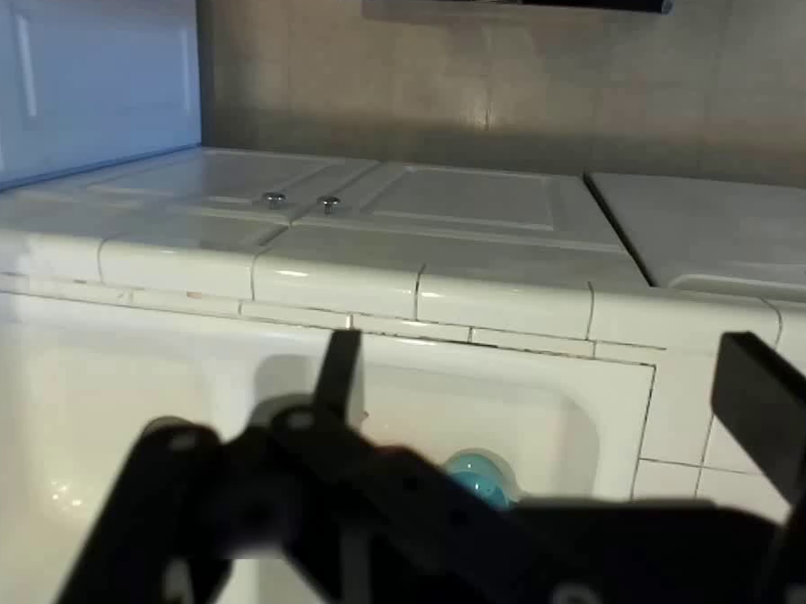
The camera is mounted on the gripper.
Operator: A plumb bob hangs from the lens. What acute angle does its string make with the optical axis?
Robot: 22°
